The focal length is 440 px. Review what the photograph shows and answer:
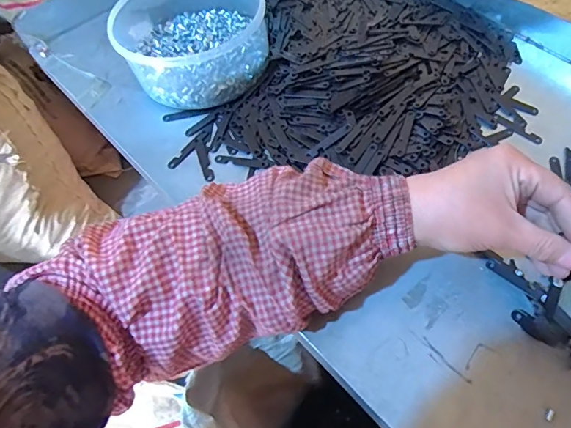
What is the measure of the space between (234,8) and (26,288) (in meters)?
0.361

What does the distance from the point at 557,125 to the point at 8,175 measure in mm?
1127

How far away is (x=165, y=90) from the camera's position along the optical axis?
44.7cm

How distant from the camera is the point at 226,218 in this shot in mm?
289

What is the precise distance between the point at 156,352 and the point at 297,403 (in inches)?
27.63

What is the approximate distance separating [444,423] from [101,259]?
243 mm

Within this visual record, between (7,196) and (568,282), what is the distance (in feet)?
3.884

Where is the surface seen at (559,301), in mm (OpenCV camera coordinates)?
(197, 63, 299)

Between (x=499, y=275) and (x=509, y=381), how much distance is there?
7.7 cm

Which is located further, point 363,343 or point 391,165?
point 391,165

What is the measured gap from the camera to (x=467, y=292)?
1.078ft

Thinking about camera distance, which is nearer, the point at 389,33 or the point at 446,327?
the point at 446,327

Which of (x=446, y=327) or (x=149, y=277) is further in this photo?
(x=446, y=327)

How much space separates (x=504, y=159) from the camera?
0.264 metres

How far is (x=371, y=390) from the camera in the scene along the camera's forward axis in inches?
11.93

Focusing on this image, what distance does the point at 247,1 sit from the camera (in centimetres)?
48.9

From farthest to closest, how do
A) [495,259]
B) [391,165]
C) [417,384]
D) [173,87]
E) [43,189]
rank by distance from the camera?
[43,189], [173,87], [391,165], [495,259], [417,384]

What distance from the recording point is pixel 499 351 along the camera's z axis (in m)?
0.303

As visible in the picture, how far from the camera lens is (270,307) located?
0.291 m

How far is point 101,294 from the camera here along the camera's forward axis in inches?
11.34

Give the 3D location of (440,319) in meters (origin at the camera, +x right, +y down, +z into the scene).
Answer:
(0.116, 0.079, 0.321)

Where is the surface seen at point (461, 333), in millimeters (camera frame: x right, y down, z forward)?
(129, 87, 314)

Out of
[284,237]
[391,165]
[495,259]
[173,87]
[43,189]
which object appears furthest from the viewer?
[43,189]
